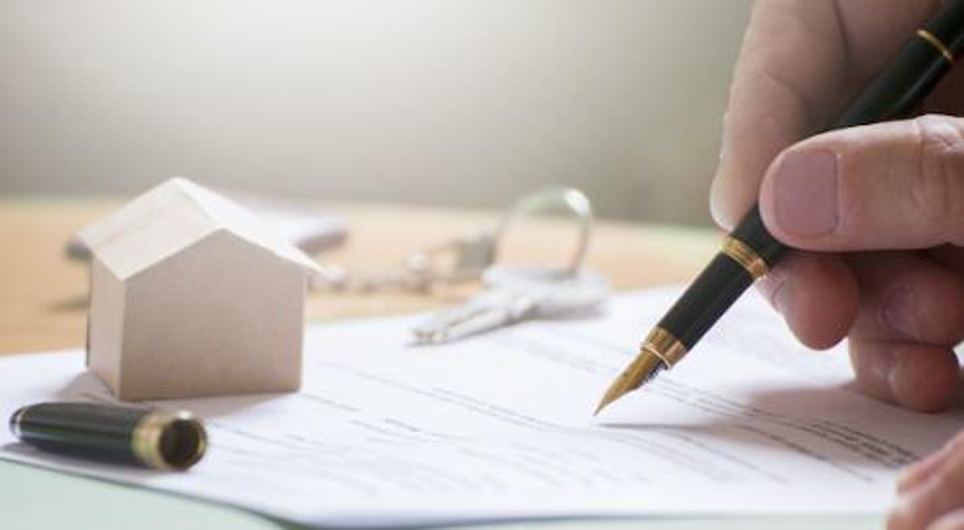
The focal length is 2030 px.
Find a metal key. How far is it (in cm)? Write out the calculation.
Pixel: (517, 301)
Endpoints: (413, 328), (604, 278)
Size in the image = √((604 - 413)² + (328 - 278)²) = 197 px
Real size ≈ 5.6 cm
Depth = focal length · real size / size in the image = 2030 · 5.6 / 197 = 57.7 cm
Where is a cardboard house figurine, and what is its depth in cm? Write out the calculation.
Pixel: (193, 297)
Endpoints: (80, 236), (299, 349)
Size in the image = √((299 - 80)² + (349 - 236)²) = 246 px
Real size ≈ 5.7 cm
Depth = focal length · real size / size in the image = 2030 · 5.7 / 246 = 47.0 cm
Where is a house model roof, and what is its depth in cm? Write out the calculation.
Pixel: (176, 228)
Endpoints: (80, 234), (303, 253)
Size in the image = √((303 - 80)² + (253 - 234)²) = 224 px
Real size ≈ 5.3 cm
Depth = focal length · real size / size in the image = 2030 · 5.3 / 224 = 48.0 cm
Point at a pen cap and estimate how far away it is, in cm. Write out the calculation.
Pixel: (114, 434)
Endpoints: (10, 421), (207, 444)
Size in the image = √((207 - 10)² + (444 - 421)²) = 198 px
Real size ≈ 4.1 cm
Depth = focal length · real size / size in the image = 2030 · 4.1 / 198 = 42.0 cm
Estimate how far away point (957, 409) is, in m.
0.48
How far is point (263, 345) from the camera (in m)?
0.47
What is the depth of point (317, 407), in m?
0.46
